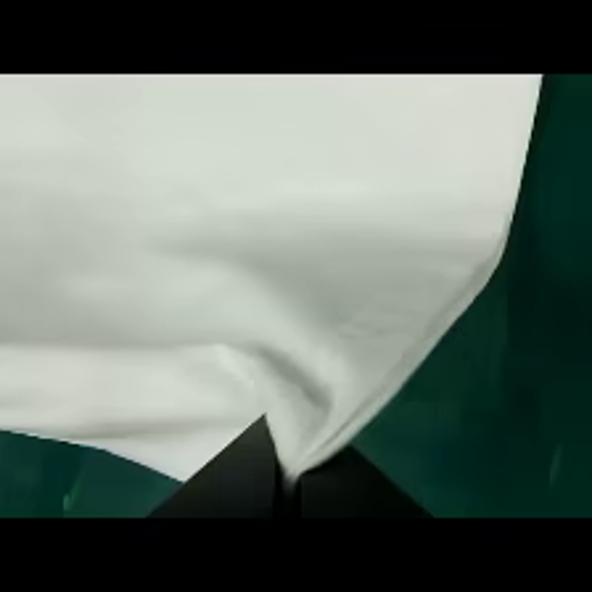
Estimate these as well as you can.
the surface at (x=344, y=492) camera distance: 11.4 centimeters
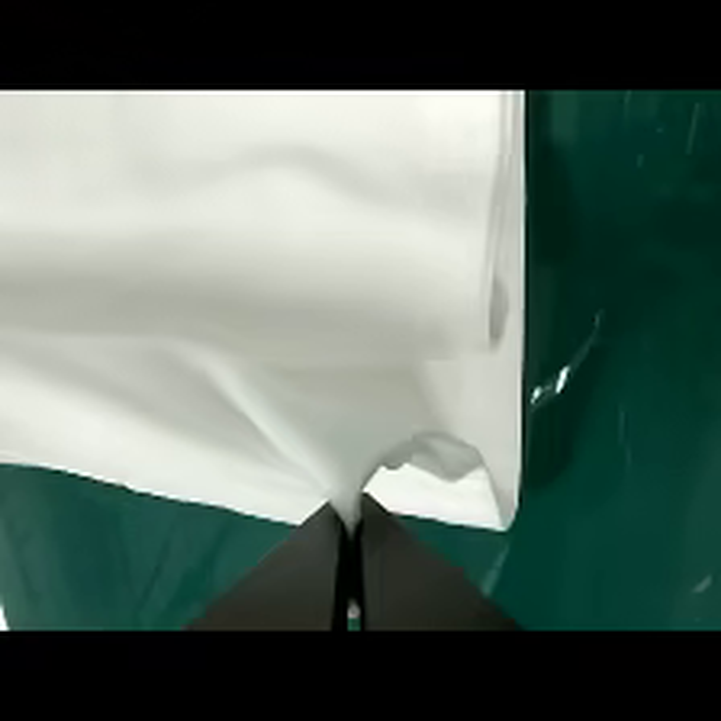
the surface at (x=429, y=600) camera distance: 11.3 centimeters
